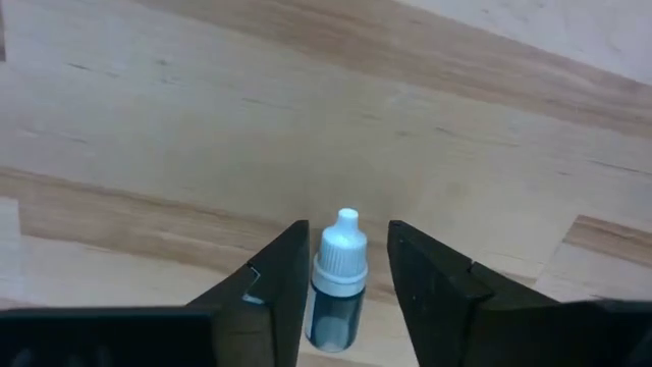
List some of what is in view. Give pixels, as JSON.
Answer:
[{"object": "small clear-bodied bottle", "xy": [338, 289]}]

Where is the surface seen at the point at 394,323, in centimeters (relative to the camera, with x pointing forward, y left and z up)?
(13.3, -2.8, -5.6)

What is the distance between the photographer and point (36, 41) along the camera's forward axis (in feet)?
0.296

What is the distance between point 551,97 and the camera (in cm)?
9.9

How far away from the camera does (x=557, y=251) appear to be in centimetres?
12.1

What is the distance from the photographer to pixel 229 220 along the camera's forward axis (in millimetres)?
113

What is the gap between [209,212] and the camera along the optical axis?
0.366 ft

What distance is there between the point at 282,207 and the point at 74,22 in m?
0.077

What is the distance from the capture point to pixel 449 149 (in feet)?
0.344

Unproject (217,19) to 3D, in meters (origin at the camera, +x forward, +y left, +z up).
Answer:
(0.089, 0.029, 0.044)

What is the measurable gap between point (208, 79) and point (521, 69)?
0.091m

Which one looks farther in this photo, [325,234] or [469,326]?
[325,234]

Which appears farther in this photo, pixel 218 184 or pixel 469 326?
pixel 218 184

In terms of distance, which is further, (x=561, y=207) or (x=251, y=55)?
(x=561, y=207)

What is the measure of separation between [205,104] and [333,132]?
0.039 m

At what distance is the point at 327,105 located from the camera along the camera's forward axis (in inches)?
3.89

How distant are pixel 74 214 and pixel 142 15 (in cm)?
6.9

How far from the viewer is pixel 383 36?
0.301 feet
